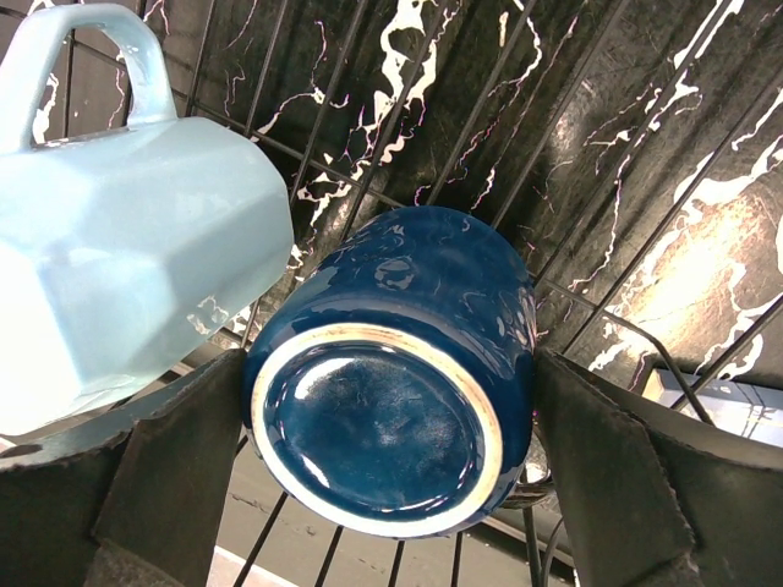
<question>To widen the gap between the dark navy mug at x=389, y=372 and the light blue mug at x=144, y=229 by moving only the dark navy mug at x=389, y=372, should it be shoved left or right in the image?
[a] right [b] left</question>
<answer>a</answer>
<question>Once the photo is flipped top to bottom, which side of the frame holds the light blue mug at x=144, y=229, right or left?
[a] left [b] right</question>
<answer>a</answer>
